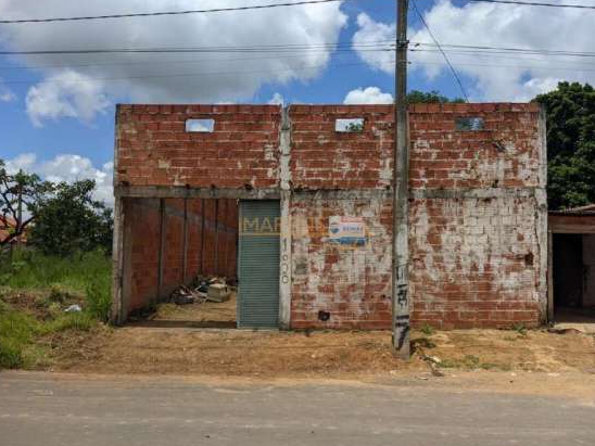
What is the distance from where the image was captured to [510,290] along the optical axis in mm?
10854

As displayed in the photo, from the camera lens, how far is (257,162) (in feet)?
37.0

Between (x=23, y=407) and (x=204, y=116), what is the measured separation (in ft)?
22.9

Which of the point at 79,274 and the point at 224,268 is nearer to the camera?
the point at 79,274

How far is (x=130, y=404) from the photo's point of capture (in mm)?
6282

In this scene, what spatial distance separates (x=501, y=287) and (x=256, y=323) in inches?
199

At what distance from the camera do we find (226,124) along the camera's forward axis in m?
11.4

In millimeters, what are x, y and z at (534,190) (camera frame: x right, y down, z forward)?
(4817, -661, 10917)

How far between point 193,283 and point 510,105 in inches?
424

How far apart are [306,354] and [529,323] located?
4786 mm

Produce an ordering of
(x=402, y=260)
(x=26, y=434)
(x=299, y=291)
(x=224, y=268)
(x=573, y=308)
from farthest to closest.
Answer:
(x=224, y=268) > (x=573, y=308) > (x=299, y=291) > (x=402, y=260) > (x=26, y=434)

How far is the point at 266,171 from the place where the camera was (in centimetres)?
1127

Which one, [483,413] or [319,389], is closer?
[483,413]

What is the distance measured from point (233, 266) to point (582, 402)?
17.2m

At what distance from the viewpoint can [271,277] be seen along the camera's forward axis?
36.9 feet

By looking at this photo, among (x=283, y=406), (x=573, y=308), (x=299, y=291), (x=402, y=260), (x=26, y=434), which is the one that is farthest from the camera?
(x=573, y=308)

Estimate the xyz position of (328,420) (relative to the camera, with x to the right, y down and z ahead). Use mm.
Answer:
(324, 2070, 5617)

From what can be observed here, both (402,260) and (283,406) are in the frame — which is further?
(402,260)

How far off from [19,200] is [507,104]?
65.7 feet

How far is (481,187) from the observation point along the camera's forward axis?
35.9ft

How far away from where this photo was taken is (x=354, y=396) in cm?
677

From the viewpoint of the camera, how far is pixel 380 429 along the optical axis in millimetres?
5318

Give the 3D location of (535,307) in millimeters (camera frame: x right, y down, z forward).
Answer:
(4821, 1713, 10832)
